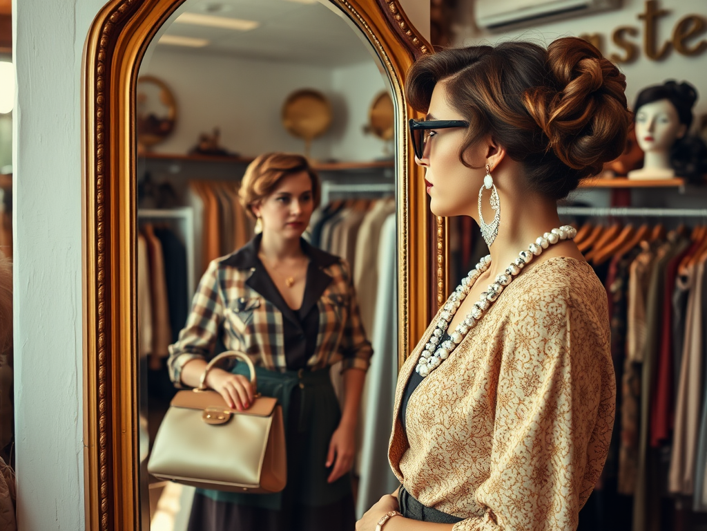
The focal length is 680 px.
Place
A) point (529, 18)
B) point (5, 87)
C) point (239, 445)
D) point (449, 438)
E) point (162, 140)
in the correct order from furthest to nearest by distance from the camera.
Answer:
point (529, 18), point (162, 140), point (239, 445), point (5, 87), point (449, 438)

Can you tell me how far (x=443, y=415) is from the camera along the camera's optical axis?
95 cm

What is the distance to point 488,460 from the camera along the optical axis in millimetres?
948

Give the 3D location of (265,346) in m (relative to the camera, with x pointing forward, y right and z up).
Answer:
(1.64, -0.21, -0.19)

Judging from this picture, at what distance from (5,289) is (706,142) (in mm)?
2145

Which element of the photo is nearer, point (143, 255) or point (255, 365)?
point (143, 255)

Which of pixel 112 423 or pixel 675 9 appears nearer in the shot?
pixel 112 423

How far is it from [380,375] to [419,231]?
0.43 meters

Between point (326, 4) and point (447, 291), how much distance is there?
67cm

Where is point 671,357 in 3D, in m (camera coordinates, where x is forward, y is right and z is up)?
(2.16, 1.02, -0.29)

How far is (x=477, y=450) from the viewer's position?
3.10ft

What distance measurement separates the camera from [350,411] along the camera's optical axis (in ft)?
5.56

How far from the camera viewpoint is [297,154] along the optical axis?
1817mm

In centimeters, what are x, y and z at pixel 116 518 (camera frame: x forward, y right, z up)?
(123, -43, -46)

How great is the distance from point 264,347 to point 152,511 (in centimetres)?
47

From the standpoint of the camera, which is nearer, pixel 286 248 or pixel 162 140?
pixel 286 248

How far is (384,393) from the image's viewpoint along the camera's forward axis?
66.7 inches

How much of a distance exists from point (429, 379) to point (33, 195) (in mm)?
746

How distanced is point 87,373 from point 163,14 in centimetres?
66

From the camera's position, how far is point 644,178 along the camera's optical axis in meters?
2.32

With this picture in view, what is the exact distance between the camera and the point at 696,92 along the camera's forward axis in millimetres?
2303

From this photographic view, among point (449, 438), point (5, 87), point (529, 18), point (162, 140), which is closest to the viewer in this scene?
point (449, 438)

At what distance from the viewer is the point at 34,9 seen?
3.79 feet
